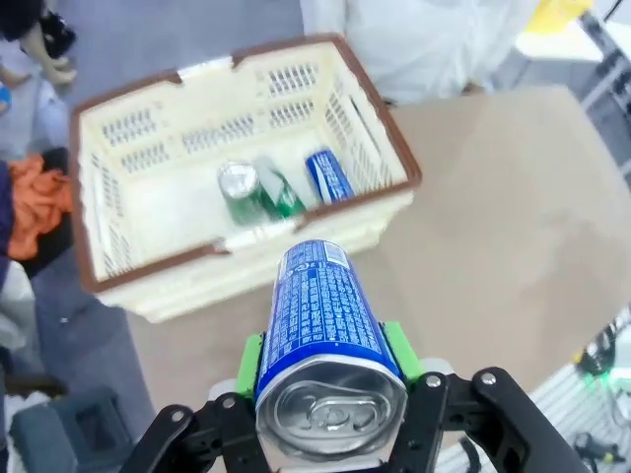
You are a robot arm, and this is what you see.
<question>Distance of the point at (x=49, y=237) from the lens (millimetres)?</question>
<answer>That's 1010 millimetres.</answer>
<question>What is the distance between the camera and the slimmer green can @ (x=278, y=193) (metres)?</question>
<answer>Maybe 0.528 metres.</answer>
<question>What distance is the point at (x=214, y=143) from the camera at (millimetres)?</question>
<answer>Somewhere near 572 millimetres.</answer>
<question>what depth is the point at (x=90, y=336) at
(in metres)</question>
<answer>1.316 metres, roughly.</answer>
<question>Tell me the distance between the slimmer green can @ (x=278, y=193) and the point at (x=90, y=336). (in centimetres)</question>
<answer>Looks like 131.8 centimetres.</answer>
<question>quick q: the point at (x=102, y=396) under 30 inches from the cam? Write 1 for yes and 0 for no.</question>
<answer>0</answer>
